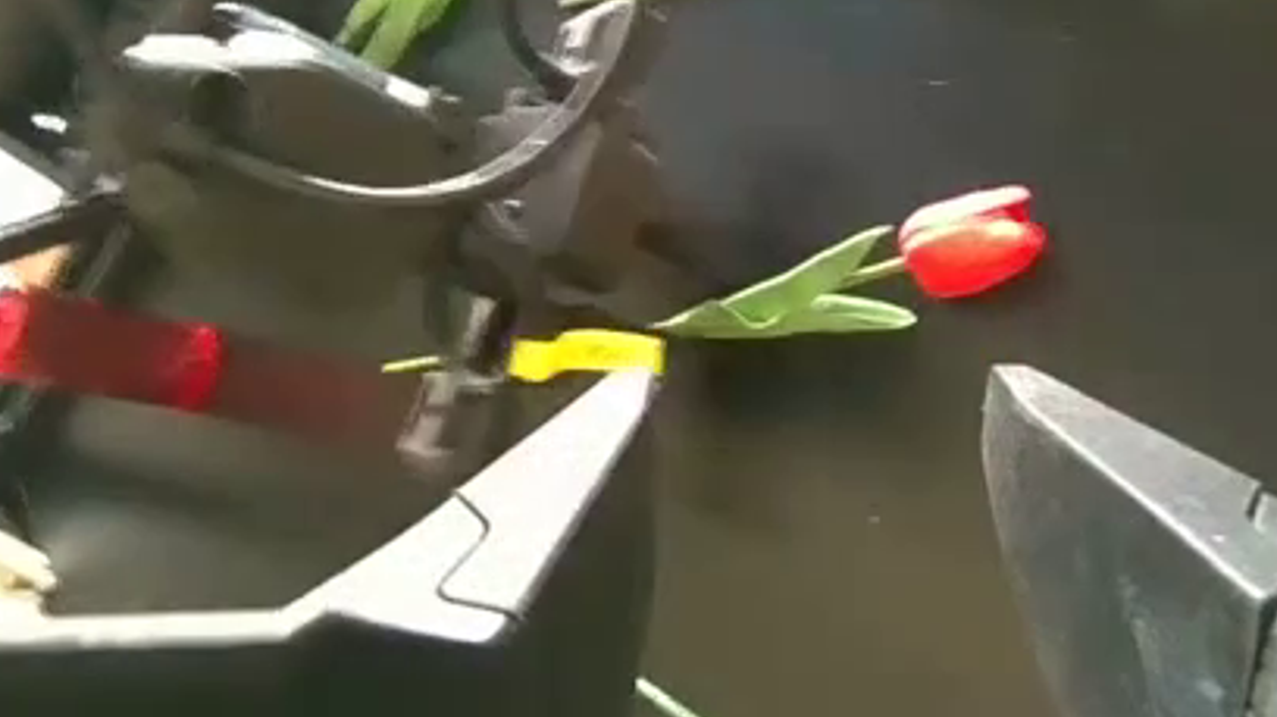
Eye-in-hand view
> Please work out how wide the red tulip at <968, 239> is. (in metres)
I'd put it at 0.032m.
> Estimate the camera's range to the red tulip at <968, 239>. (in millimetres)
Roughly 340mm from the viewpoint.
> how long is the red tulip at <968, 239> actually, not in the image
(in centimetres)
About 4.5cm, I think.
